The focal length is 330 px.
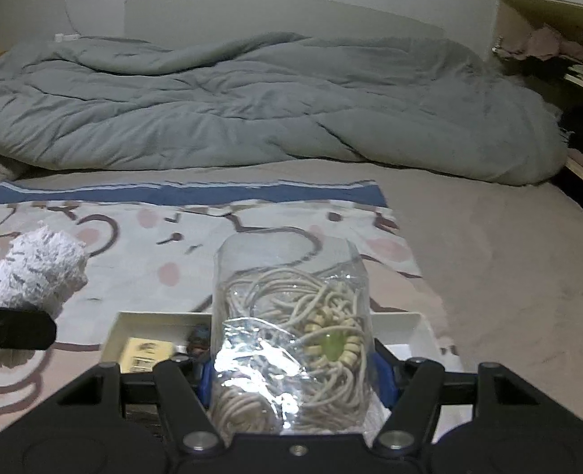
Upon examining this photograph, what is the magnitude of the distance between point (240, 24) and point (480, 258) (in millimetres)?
1020

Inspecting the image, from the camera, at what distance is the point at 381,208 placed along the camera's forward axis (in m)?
0.534

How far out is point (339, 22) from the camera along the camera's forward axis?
98.4 cm

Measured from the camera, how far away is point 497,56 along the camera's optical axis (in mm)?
1006

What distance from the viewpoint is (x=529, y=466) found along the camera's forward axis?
0.121 ft

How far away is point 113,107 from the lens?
66.6 cm

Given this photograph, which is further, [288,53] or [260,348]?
[288,53]

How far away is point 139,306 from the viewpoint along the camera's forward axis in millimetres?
365

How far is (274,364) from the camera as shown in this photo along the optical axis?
10.6 centimetres

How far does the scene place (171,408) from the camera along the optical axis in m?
0.063

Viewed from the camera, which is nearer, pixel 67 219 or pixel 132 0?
pixel 67 219

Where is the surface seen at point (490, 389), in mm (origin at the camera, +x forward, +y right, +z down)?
(67, 51, 38)

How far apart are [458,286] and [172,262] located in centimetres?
40.5

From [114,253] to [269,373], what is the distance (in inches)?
16.02

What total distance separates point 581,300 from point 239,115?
778 mm

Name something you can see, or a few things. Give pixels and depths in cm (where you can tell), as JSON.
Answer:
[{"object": "rumpled grey duvet", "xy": [227, 103], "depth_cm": 71.2}, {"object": "paper ball", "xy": [36, 273]}, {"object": "beige bed", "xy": [518, 273], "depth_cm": 46.9}, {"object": "yellow packet", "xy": [146, 352], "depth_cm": 28.6}]

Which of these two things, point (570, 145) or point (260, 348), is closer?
point (260, 348)

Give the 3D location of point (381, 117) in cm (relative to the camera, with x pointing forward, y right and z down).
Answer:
(71.8, 20.4, -27.9)
